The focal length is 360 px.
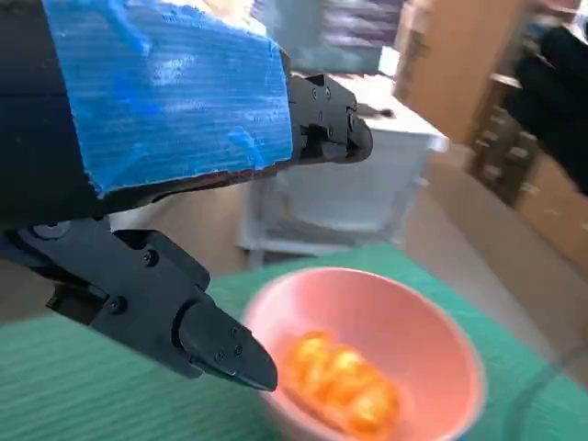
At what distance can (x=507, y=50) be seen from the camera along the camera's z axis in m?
3.093

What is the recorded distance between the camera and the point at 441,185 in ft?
10.390

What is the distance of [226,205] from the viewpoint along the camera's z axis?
229.5 centimetres

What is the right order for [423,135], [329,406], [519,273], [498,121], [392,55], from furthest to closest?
[498,121], [519,273], [392,55], [423,135], [329,406]

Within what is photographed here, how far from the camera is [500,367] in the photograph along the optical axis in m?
0.423

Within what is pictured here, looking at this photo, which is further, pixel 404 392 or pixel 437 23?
pixel 437 23

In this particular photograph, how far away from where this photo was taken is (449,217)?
262.0 centimetres

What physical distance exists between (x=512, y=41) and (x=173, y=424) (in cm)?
379.2

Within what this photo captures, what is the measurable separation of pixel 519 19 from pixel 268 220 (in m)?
3.059

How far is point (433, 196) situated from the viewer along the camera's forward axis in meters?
2.930

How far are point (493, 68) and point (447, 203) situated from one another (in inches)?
57.38

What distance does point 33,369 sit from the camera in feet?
1.125

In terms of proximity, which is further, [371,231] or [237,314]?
[371,231]

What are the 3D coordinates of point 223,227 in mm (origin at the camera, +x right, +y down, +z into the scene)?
(-393, 25, 2053)

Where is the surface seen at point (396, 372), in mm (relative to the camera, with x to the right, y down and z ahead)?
(105, 152, 365)

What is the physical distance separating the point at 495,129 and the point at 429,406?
347.1cm

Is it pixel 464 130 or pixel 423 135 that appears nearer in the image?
pixel 423 135

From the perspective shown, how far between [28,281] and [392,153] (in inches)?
64.53

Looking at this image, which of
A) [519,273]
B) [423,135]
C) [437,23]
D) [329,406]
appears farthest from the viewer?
[437,23]

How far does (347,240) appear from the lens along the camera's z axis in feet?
4.363

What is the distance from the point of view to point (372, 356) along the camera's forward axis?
382 millimetres

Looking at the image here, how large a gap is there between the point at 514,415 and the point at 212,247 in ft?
5.342

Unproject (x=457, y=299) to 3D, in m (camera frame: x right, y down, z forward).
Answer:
(0.246, 0.113, 0.534)
